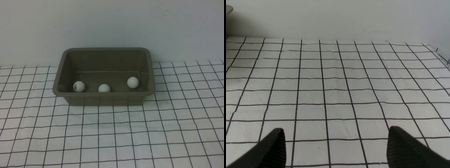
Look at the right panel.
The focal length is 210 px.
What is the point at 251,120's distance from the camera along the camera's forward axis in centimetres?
32.2

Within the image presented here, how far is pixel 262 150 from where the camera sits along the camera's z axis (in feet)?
0.289

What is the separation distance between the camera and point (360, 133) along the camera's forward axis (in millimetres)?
320

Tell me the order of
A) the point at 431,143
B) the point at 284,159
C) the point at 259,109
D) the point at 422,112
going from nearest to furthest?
1. the point at 284,159
2. the point at 431,143
3. the point at 259,109
4. the point at 422,112

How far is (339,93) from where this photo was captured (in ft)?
1.300

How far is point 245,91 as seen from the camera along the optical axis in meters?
0.377

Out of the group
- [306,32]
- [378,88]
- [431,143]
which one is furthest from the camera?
[306,32]

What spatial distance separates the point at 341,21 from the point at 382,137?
0.350 m

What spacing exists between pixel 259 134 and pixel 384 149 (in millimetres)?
180

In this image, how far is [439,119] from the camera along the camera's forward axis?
36.2cm

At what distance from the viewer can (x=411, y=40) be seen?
2.004 ft

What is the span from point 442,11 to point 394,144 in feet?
1.846

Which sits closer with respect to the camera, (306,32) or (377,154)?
(377,154)

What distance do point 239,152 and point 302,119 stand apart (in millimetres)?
99

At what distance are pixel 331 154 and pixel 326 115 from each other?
0.076 metres

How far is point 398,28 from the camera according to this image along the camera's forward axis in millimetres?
586

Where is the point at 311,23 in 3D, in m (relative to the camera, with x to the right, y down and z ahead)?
(-0.069, -0.158, 0.558)

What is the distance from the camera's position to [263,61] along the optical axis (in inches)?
18.46

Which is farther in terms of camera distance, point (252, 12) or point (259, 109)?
point (252, 12)

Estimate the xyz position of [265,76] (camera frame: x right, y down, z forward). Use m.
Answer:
(-0.148, -0.016, 0.423)

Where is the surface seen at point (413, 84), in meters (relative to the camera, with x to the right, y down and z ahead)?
(0.156, 0.001, 0.443)

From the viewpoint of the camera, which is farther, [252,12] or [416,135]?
[252,12]

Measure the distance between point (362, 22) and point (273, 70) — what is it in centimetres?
27.2
